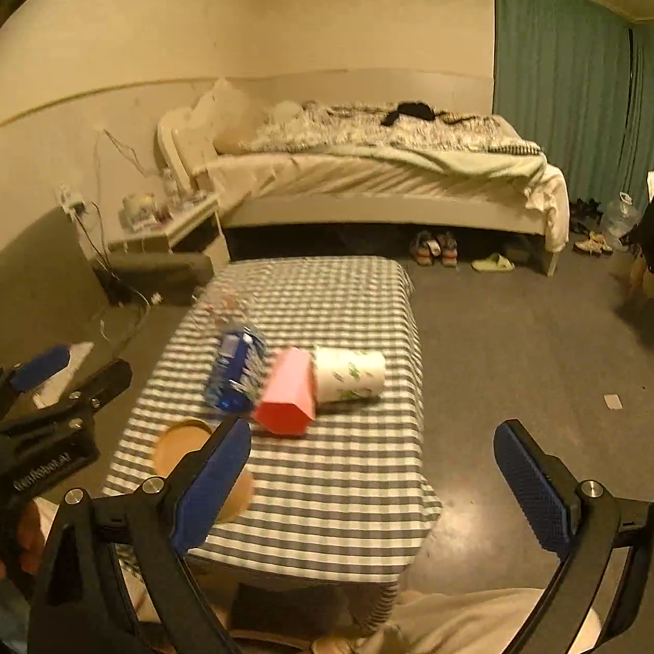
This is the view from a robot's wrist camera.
If you kept only the pixel columns with index above width / 2, would the brown paper cup still be visible? Answer: no
Should the operator aim the camera further right or left to push the brown paper cup out of the frame sooner? Answer: right
